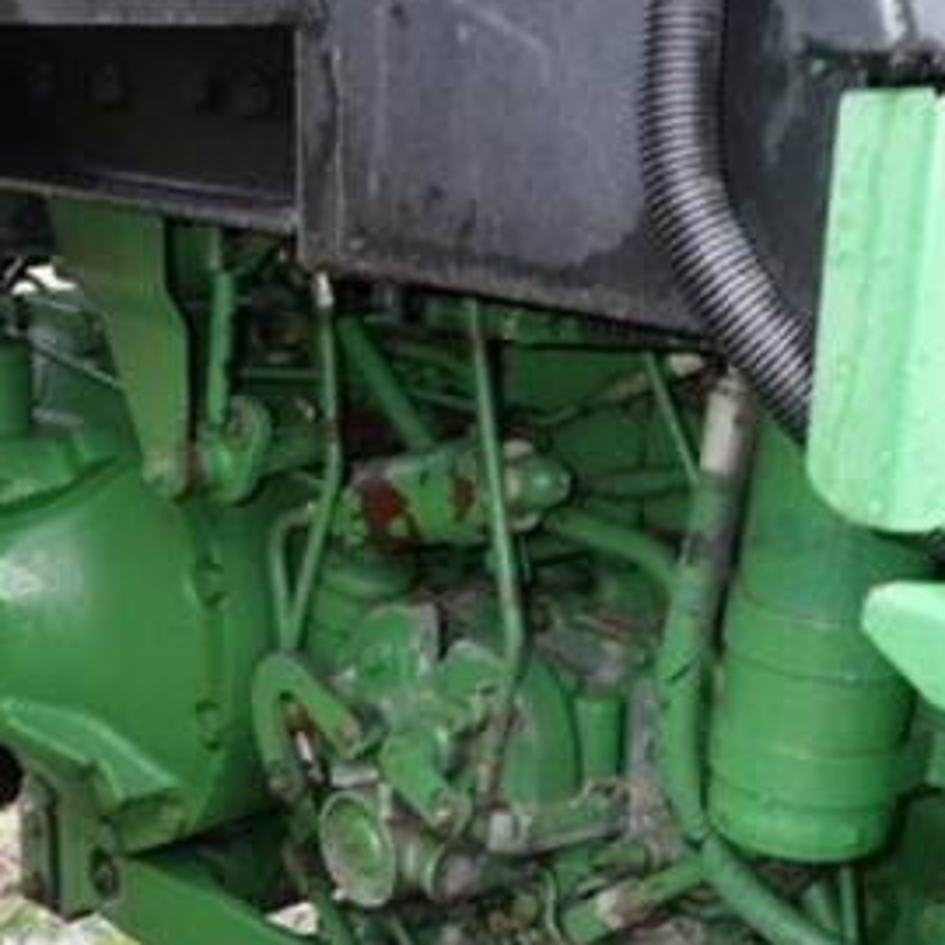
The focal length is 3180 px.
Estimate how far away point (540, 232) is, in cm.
162.5
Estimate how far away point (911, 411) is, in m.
1.377
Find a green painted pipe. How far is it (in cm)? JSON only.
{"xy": [691, 768], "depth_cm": 193.5}
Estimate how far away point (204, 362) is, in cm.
227.7
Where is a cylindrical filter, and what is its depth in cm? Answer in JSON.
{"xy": [806, 677], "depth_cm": 181.0}
